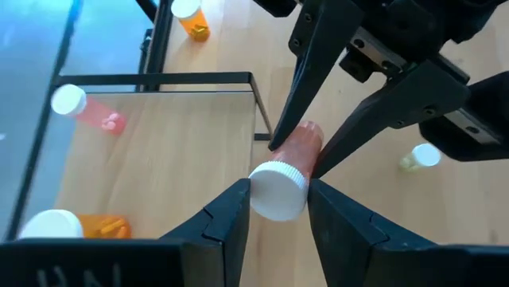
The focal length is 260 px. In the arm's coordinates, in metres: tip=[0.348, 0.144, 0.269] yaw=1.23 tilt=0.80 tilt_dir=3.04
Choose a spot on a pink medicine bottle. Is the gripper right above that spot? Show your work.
Pink medicine bottle: at (284, 172)
Going straight down, the gripper lands at: (281, 192)
Error right in the image ≈ 0.002 m
Error up in the image ≈ 0.008 m
Image right, in the arm's axes = (cos(yaw), sin(yaw)) = (cos(1.23), sin(1.23)) = (0.334, 0.942)
Image up, in the arm's axes = (-sin(yaw), cos(yaw)) = (-0.942, 0.334)
Move = error right × image right + error up × image up = 0.002 × (0.334, 0.942) + 0.008 × (-0.942, 0.334) = (-0.007, 0.005) m
Target = tip + move = (0.348, 0.144) + (-0.007, 0.005) = (0.341, 0.149) m
Distance to move = √((-0.007)² + 0.005²) = 0.009 m
Lined up (within 0.02 m)? 0.009 < 0.02, so yes
